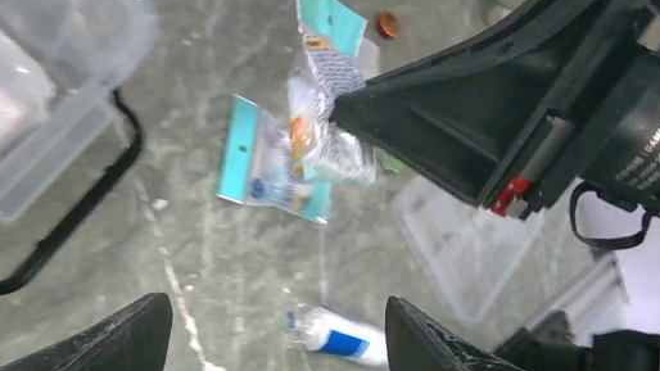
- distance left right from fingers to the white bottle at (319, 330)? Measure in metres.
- Right 0.014 metres
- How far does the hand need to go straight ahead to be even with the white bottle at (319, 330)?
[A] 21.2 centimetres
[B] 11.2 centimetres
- B
